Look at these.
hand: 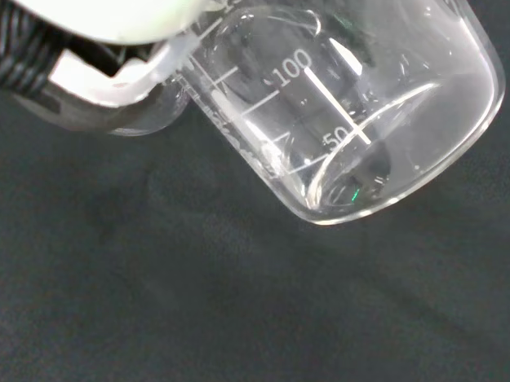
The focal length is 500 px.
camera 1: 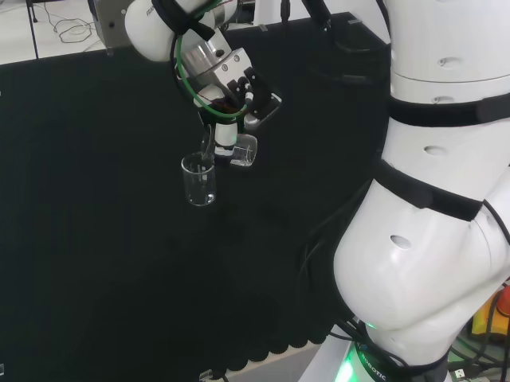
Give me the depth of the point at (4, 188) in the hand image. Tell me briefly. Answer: It's about 226 mm away.
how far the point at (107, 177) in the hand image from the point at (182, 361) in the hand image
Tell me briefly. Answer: Around 91 mm, point to point.
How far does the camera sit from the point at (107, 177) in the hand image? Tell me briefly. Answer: Depth: 235 mm.
